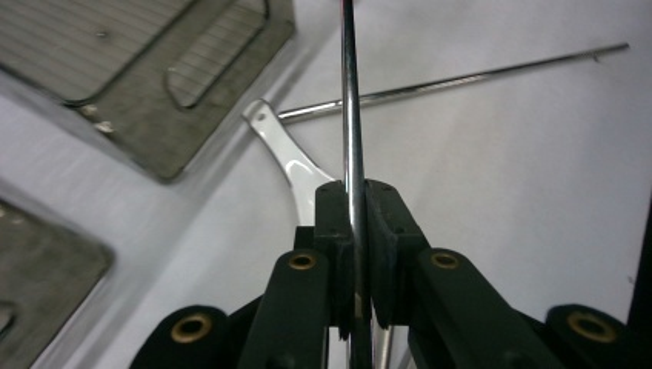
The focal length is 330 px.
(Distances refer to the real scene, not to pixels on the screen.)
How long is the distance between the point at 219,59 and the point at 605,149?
22.8cm

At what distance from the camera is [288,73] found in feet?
0.752

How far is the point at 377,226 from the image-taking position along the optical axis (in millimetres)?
84

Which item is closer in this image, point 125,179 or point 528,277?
point 528,277

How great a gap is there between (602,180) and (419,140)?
0.339 feet

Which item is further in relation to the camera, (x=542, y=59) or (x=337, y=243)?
(x=542, y=59)

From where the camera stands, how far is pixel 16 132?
217 mm

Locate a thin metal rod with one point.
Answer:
[349, 93]

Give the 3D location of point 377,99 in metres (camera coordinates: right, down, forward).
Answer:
(0.033, -0.056, 0.216)

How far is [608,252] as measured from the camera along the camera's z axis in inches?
6.67

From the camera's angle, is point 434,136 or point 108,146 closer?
point 108,146

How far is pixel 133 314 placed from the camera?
16.6cm

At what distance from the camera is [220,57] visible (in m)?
0.182

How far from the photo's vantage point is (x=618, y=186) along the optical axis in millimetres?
184

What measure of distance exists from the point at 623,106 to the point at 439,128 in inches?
4.61

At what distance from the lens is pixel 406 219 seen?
0.082 meters

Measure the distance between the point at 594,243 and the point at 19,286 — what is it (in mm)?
265

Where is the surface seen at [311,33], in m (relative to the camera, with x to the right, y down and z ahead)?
(-0.011, -0.112, 0.245)
